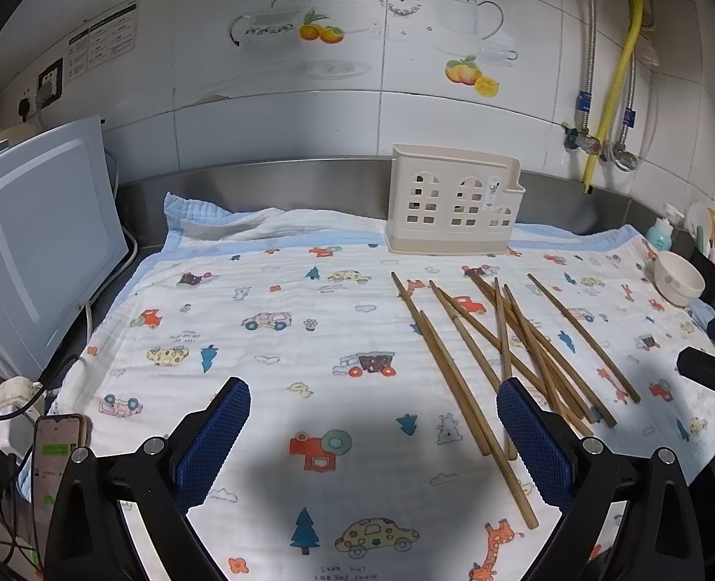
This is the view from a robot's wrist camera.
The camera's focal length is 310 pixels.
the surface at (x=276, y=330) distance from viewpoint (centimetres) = 29.4
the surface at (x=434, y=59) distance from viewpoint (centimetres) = 36.6
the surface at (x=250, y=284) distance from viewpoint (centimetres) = 35.8
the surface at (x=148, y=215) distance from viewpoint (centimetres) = 43.5
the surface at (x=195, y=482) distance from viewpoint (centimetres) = 6.3
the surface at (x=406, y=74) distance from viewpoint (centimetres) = 38.0
